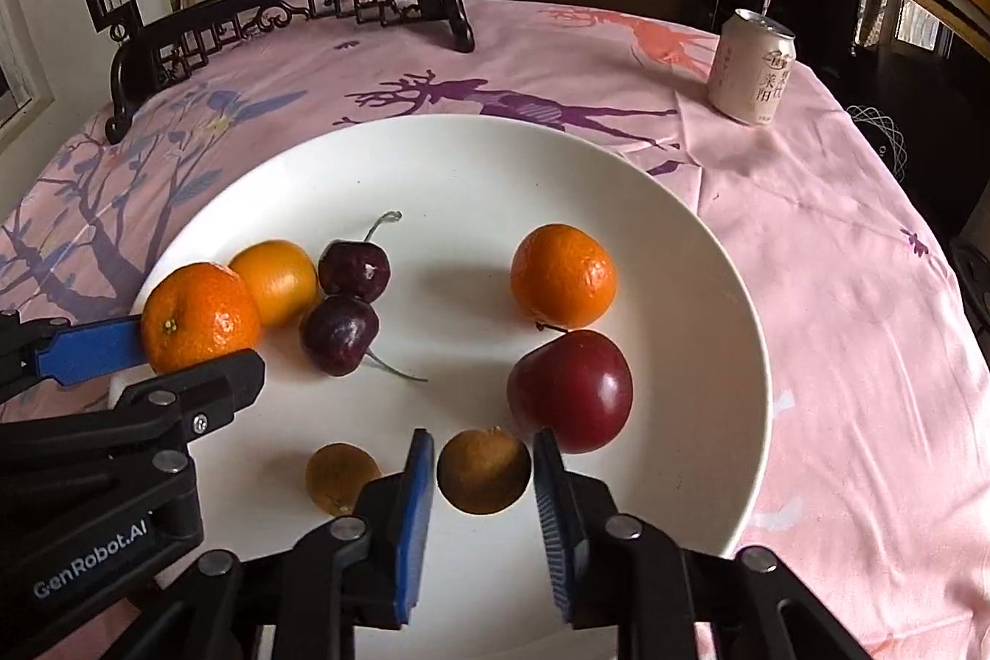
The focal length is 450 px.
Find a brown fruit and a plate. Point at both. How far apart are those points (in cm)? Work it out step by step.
Brown fruit: at (483, 470), depth: about 10.7 cm
Plate: at (714, 510), depth: about 11.9 cm
Gap in the image plane: about 7.4 cm
Depth gap = 11.9 - 10.7 = 1.2 cm
Total distance = sqrt(gap in the image plane^2 + depth gap^2) = sqrt(7.4^2 + 1.2^2) = 7.5 cm
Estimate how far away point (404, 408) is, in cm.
16.3
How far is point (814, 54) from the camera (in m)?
0.672
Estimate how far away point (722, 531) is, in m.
0.111
